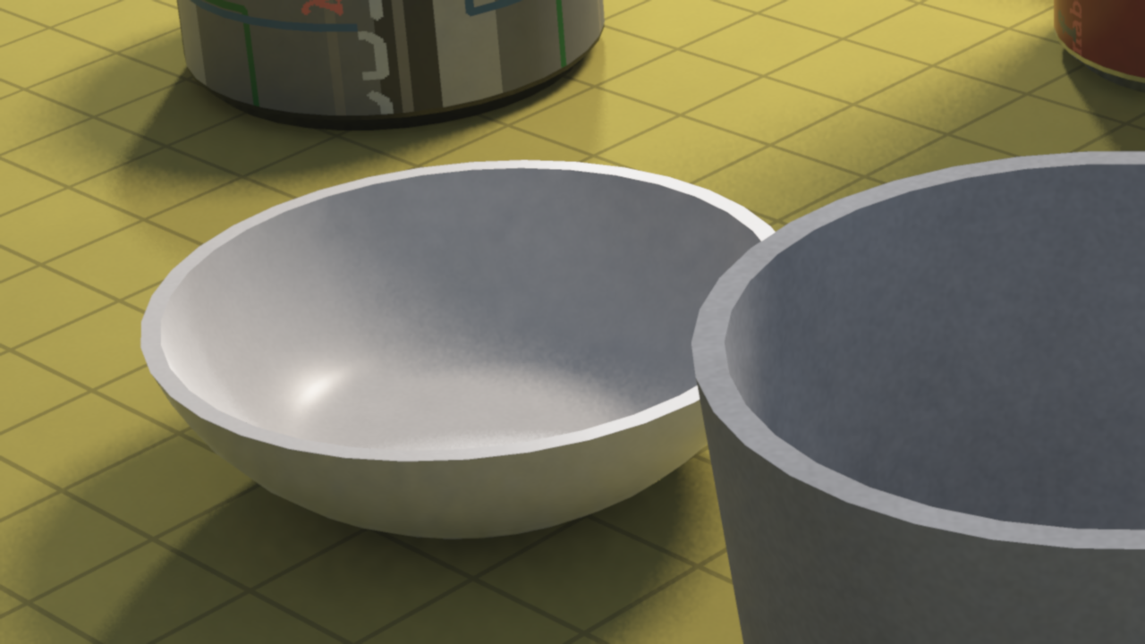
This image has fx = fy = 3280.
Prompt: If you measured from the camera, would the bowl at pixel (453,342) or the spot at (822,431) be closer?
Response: spot at (822,431)

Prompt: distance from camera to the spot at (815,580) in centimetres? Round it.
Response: 28

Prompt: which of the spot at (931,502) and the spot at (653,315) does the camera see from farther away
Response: spot at (653,315)

